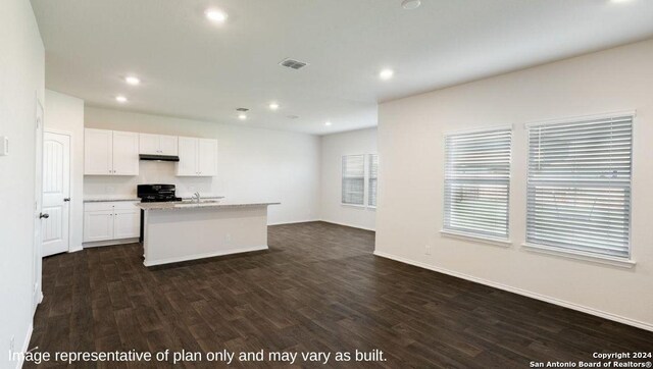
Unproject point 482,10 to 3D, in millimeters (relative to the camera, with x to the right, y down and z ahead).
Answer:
(1251, -1399, 2574)

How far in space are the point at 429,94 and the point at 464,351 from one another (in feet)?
11.8

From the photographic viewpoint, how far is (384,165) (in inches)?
219

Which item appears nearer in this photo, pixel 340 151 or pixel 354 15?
pixel 354 15

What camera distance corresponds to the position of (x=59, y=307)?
3287 mm

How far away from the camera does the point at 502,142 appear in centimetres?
406

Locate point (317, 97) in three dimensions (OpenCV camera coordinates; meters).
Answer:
(-0.14, -1.45, 5.32)

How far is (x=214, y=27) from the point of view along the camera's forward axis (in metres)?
2.91

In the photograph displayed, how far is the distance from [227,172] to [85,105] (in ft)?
10.4

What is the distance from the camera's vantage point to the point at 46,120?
16.9 feet

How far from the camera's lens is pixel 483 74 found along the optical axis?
407cm

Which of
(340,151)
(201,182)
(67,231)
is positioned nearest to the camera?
(67,231)

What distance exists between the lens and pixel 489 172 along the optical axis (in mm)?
4211

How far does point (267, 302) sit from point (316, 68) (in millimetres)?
2817

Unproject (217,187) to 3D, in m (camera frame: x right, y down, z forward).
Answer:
(-2.72, 0.06, 8.02)

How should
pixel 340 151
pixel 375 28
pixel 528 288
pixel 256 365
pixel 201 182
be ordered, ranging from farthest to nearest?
pixel 340 151
pixel 201 182
pixel 528 288
pixel 375 28
pixel 256 365

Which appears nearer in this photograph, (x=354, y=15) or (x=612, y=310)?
(x=354, y=15)

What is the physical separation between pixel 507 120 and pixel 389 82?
1584mm

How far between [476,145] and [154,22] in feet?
13.0

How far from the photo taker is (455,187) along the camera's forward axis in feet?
15.0

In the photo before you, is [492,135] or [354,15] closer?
[354,15]

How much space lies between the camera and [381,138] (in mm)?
5605

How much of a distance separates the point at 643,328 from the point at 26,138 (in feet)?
18.3
